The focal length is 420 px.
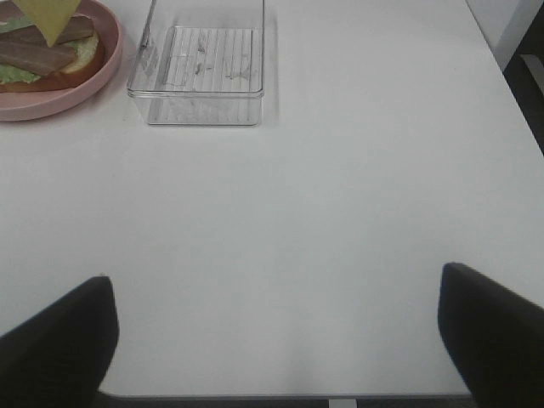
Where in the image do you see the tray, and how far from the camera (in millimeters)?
(200, 64), 504 millimeters

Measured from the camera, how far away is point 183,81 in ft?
1.596

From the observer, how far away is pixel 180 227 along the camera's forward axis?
0.377m

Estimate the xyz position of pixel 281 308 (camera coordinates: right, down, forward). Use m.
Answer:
(0.007, 0.094, 0.337)

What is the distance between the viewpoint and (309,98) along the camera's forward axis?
18.66 inches

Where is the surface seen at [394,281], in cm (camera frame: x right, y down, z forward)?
(10.1, 7.6, 35.1)

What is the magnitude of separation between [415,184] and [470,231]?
64 mm

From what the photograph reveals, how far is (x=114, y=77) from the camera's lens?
0.488 meters

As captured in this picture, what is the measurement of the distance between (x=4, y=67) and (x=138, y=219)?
0.782ft

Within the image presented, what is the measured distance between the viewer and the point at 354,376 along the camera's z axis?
310mm

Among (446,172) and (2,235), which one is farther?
(446,172)

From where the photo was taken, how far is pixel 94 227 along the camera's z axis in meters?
0.377

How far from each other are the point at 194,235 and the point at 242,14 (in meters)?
0.316

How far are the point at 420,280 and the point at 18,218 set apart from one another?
0.351 metres

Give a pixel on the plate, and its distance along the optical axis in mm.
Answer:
(76, 93), 442 mm

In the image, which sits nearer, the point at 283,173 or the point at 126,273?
the point at 126,273

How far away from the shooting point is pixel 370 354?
1.045ft

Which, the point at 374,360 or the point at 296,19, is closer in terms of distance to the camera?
the point at 374,360

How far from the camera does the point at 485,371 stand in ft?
0.328
